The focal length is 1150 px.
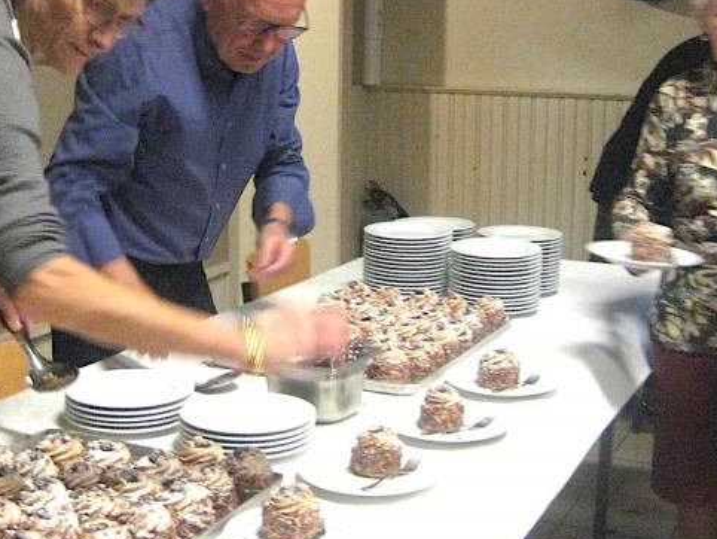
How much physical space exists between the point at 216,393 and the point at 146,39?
28.8 inches

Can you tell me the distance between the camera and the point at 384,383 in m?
1.98

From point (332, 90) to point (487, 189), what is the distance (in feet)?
2.74

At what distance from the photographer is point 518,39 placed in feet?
16.6

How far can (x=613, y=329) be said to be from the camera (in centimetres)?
243

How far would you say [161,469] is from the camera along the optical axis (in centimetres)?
145

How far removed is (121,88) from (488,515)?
43.6 inches

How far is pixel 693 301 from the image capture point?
2328 millimetres

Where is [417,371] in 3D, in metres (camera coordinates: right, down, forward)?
(0.10, 0.18, 2.00)

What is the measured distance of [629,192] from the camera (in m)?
2.41

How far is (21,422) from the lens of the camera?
5.82ft

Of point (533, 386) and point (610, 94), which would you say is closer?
point (533, 386)

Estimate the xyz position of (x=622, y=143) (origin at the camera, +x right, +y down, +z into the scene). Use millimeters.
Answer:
(845, -403, 3686)

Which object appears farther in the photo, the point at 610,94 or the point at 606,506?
the point at 610,94

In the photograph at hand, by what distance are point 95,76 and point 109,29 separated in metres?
0.67

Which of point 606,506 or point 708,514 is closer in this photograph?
point 708,514

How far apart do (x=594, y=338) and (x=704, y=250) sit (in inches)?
11.2

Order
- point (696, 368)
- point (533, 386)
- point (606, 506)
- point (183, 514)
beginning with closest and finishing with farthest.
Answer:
point (183, 514) < point (533, 386) < point (696, 368) < point (606, 506)

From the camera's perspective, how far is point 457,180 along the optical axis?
208 inches

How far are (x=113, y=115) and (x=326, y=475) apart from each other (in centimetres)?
90

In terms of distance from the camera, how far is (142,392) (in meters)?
1.81

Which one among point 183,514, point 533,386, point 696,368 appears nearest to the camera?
point 183,514

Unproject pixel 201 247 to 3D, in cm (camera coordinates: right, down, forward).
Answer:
(-33, -4, 236)
